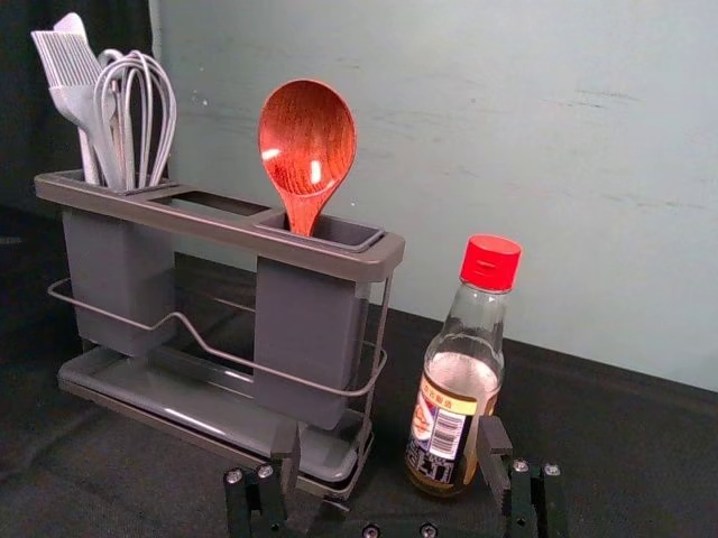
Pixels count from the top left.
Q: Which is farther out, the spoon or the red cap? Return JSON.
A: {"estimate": "spoon"}
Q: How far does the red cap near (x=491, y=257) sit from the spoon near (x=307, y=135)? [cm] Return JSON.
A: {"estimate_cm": 12.8}
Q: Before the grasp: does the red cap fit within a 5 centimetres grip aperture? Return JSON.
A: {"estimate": true}
